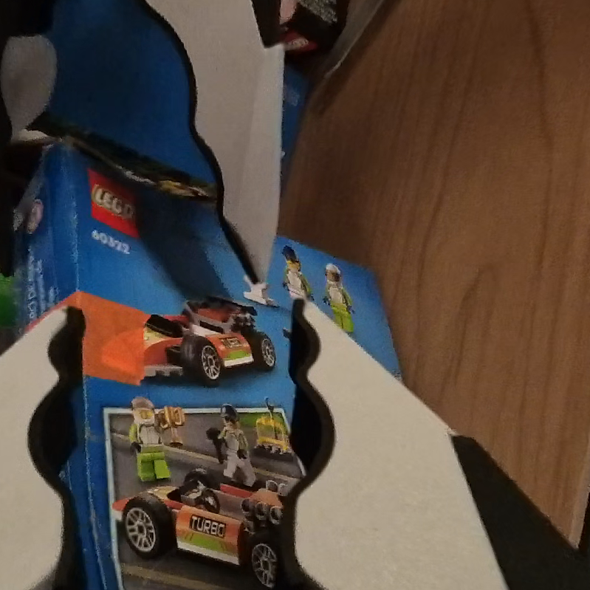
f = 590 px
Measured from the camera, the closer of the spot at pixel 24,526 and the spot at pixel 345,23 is the spot at pixel 24,526.
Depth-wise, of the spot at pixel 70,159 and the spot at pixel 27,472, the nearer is the spot at pixel 27,472.
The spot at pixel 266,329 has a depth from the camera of two hundred seven millimetres.
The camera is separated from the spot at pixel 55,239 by one hundred sixty-five millimetres.
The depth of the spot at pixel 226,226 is one hundred sixty-eight millimetres.
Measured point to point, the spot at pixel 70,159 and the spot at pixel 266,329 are eighty-four millimetres apart.
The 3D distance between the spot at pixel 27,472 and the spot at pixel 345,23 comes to three hundred sixteen millimetres.
